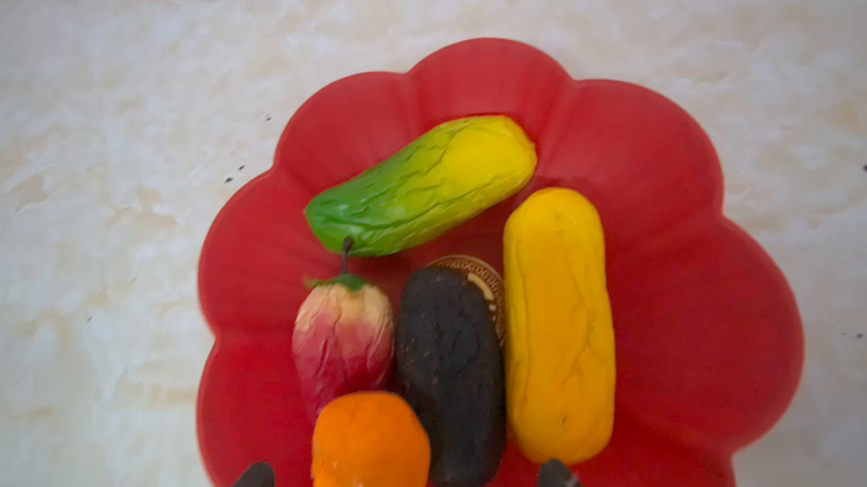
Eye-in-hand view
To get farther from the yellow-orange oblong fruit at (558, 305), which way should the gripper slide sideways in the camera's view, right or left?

left

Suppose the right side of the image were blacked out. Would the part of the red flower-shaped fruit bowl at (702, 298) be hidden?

yes

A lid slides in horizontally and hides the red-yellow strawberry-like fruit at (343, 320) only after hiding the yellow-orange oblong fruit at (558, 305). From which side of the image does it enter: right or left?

right

